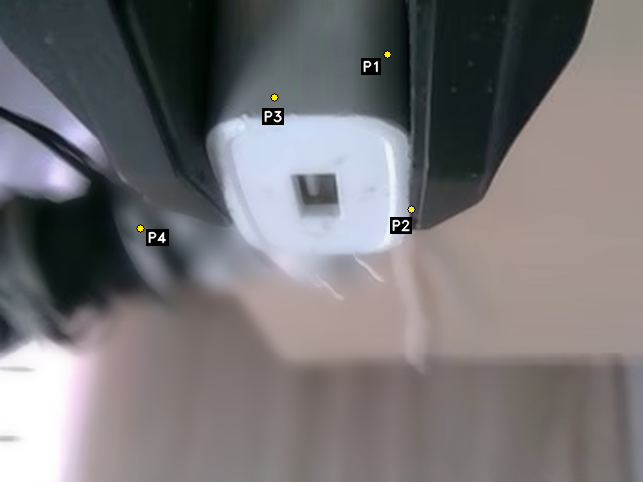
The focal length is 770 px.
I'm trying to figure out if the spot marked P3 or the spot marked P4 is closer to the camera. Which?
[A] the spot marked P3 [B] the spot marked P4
A
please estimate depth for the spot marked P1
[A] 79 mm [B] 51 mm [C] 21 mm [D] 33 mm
A
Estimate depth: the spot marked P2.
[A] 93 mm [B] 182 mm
A
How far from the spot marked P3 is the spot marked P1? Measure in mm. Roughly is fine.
13 mm.
